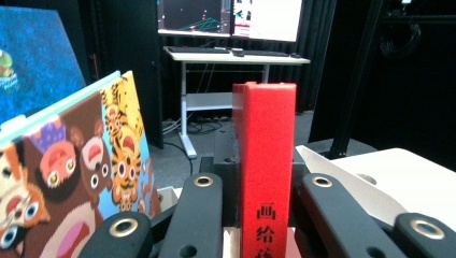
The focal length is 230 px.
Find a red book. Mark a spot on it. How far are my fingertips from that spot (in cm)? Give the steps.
Where the fingertips would meet: pixel (247, 144), depth ≈ 11.4 cm
Red book: pixel (264, 100), depth ≈ 6.1 cm
Forward = object depth − fingertip depth = 6.1 − 11.4 = -5.3 cm
Right of the fingertips ≈ 0.0 cm
Down from the fingertips ≈ -1.5 cm
Total distance = √(forward² + right² + down²) = √((-5.3)² + 0.0² + (-1.5)²) = 5.5 cm
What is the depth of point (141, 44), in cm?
147.8
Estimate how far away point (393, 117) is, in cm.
145.8
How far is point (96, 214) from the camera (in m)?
0.10
